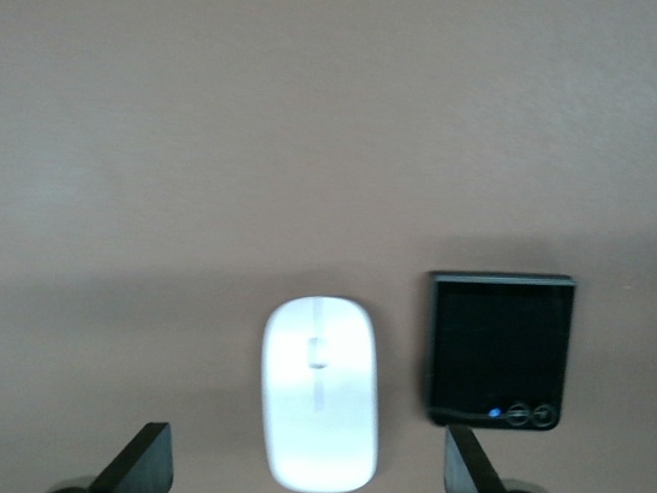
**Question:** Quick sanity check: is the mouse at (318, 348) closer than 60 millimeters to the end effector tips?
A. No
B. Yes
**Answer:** A

